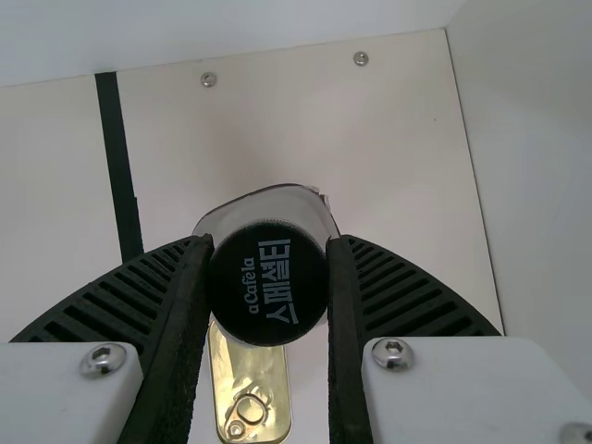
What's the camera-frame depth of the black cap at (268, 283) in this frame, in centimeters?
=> Approx. 10.6 centimeters
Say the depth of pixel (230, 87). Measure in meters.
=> Approx. 0.322 meters
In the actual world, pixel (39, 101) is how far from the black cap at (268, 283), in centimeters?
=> Approx. 32.3 centimeters
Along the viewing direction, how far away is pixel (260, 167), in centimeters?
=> Approx. 31.9 centimeters
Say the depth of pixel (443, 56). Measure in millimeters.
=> Approx. 335 millimeters
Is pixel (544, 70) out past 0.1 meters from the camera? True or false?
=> True
